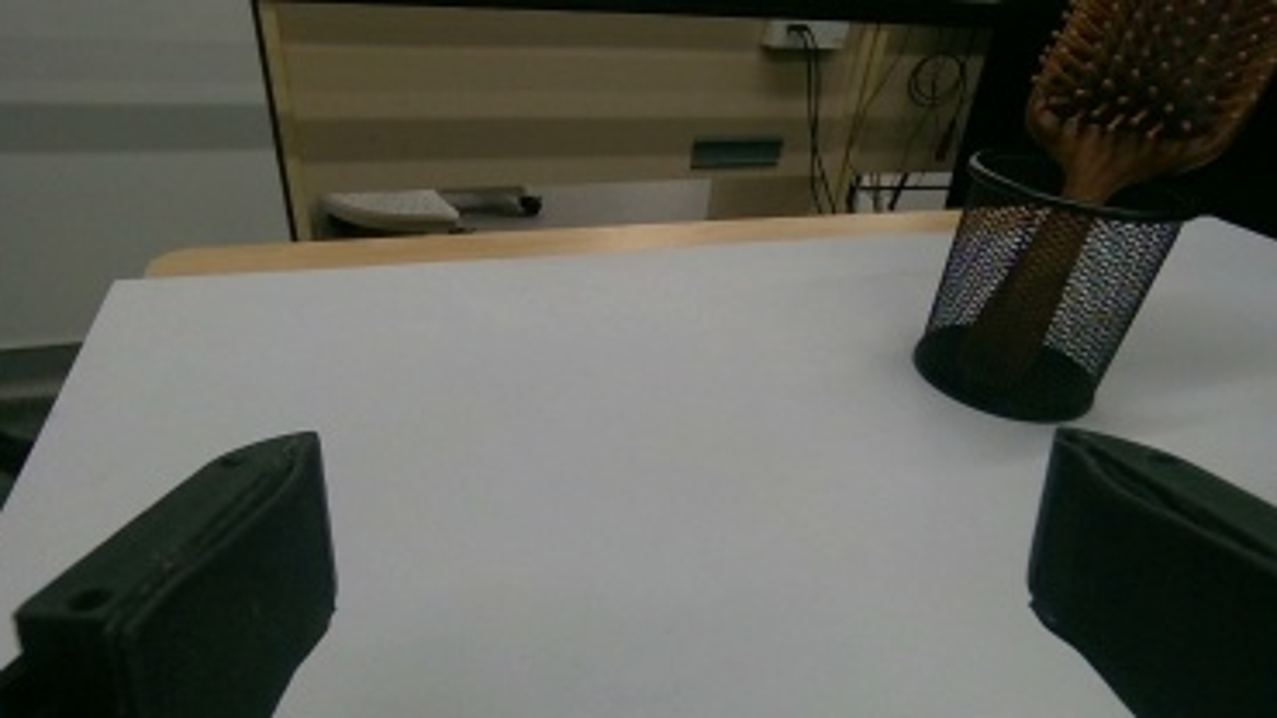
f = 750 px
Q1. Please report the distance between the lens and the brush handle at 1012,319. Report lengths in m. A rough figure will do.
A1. About 0.32m.

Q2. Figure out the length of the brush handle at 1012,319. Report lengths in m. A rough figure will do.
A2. close to 0.08m

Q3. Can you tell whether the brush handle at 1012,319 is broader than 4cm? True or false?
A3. False.

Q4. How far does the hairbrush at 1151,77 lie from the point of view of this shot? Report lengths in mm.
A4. 311mm.

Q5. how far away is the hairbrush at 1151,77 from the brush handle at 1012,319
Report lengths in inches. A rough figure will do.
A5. Somewhere around 4in.

